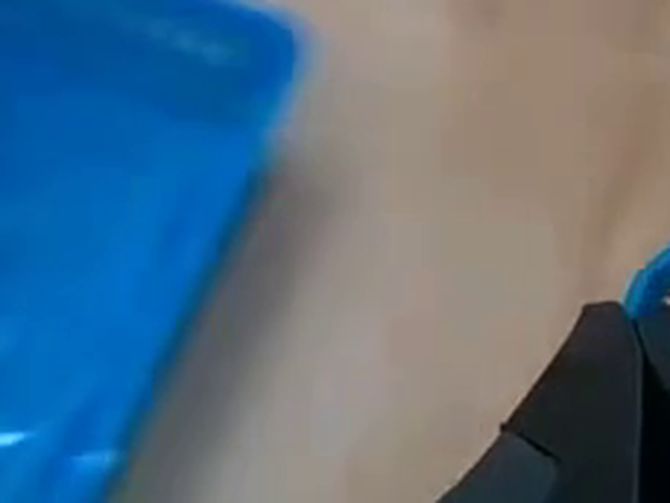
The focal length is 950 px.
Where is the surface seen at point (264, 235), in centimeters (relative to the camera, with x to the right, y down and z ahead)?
(-1.7, -0.5, 26.4)

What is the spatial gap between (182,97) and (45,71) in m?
0.040

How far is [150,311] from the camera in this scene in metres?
0.259

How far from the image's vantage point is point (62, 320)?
0.852 ft

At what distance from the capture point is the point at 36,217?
266 mm

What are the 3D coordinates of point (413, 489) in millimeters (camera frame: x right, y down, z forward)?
(21, 61, 246)

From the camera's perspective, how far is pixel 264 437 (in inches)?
9.91

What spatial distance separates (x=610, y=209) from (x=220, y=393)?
116 mm

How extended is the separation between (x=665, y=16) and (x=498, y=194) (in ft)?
0.259

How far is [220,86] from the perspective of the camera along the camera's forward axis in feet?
0.824

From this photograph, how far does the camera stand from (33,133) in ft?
0.891

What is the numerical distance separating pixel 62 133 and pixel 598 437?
8.86 inches

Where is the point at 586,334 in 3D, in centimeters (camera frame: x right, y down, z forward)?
(2.5, 0.8, 9.2)

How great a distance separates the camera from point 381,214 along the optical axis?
0.264 m

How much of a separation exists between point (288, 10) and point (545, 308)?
0.114 m

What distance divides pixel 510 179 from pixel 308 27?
0.073 metres

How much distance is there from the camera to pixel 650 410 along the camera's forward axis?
0.082 m

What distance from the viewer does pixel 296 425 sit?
25.2 cm
